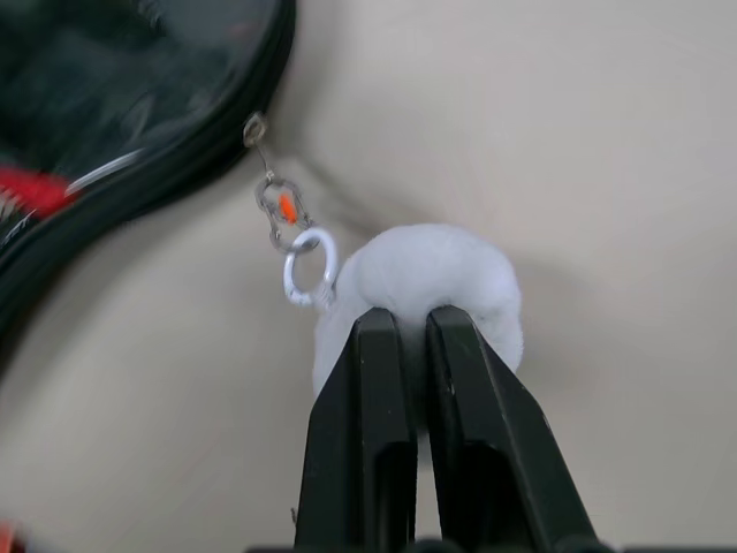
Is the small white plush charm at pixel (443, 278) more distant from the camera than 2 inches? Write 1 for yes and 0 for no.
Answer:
1
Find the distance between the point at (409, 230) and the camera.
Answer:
About 3.9 inches
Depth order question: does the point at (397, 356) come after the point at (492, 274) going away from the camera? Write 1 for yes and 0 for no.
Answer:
0
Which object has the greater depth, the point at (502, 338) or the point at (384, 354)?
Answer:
The point at (502, 338)
